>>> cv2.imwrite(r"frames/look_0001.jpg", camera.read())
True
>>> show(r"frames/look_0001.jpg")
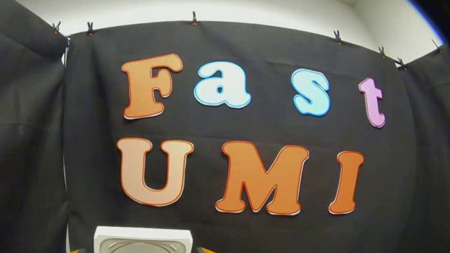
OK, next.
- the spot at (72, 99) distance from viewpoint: 90.2 cm
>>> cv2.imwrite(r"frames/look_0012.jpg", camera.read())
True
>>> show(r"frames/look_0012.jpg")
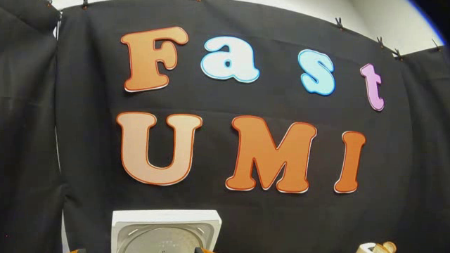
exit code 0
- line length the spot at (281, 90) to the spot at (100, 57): 76.9 cm
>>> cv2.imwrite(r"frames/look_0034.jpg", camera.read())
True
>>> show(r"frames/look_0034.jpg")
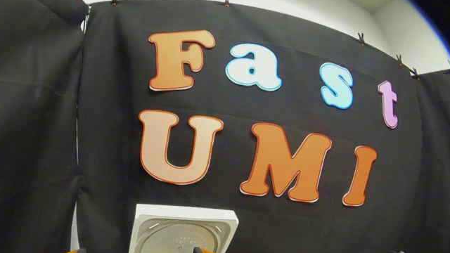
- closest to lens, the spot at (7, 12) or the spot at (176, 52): the spot at (7, 12)
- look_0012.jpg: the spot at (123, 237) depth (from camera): 36.0 cm
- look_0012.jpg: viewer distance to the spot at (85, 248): 75.1 cm
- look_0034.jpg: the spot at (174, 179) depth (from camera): 84.9 cm
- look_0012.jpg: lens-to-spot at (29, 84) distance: 58.4 cm
